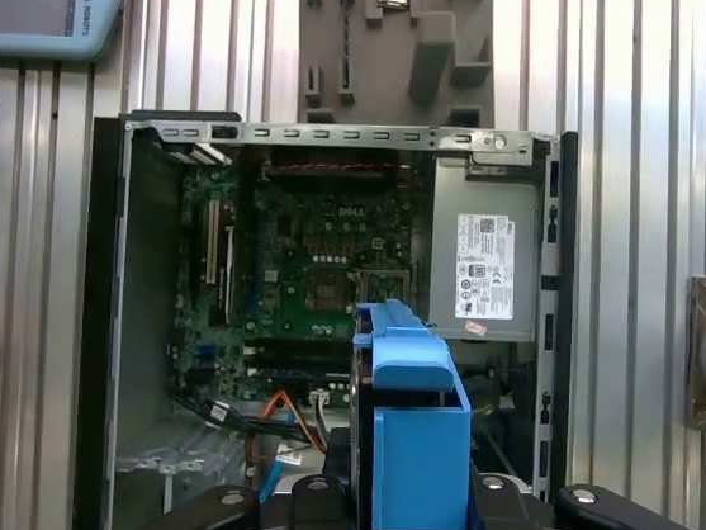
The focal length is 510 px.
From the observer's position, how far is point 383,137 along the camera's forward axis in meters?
0.366

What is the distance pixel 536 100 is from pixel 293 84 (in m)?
0.265

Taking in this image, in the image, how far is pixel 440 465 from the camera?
107 millimetres

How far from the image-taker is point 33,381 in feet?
1.848

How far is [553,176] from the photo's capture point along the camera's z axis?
36.3 centimetres

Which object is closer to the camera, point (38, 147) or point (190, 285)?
point (190, 285)

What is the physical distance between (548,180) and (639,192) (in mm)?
229

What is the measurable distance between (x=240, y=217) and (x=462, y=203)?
0.684 ft

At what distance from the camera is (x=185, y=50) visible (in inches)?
21.95

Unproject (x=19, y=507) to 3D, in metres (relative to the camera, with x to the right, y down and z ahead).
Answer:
(-0.369, 0.269, 0.562)

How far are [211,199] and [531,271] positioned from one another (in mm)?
333

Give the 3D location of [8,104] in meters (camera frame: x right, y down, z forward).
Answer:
(-0.390, -0.182, 0.569)

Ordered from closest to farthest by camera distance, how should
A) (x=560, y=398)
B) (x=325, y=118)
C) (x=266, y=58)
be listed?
1. (x=560, y=398)
2. (x=325, y=118)
3. (x=266, y=58)

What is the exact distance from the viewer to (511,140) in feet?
1.189

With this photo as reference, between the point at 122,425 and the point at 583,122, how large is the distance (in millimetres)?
528

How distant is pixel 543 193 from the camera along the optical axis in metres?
0.366

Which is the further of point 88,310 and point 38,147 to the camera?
point 38,147

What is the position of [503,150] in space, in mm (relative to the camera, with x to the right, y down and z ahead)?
(110, -84, 363)

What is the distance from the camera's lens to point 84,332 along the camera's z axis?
37.5 centimetres

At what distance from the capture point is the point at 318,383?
1.677ft

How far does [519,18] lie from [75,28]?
473 mm

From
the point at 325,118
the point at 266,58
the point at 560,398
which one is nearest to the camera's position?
the point at 560,398

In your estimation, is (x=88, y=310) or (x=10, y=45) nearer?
(x=88, y=310)
